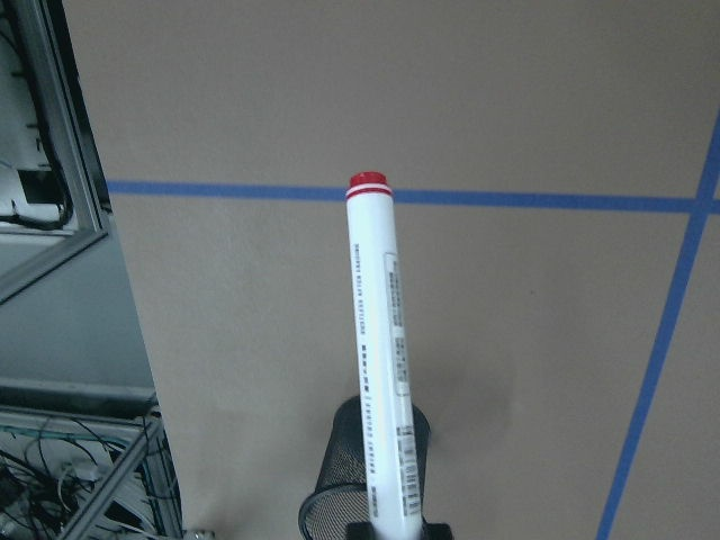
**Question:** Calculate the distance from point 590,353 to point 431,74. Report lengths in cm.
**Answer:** 22.8 centimeters

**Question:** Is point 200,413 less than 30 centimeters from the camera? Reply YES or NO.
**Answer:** NO

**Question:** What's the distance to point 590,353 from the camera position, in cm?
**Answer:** 38.1 centimeters

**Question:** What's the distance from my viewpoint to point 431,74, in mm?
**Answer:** 311 millimeters

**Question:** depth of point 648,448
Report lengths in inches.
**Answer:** 16.2 inches

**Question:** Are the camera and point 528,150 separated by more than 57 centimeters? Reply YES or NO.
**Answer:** NO

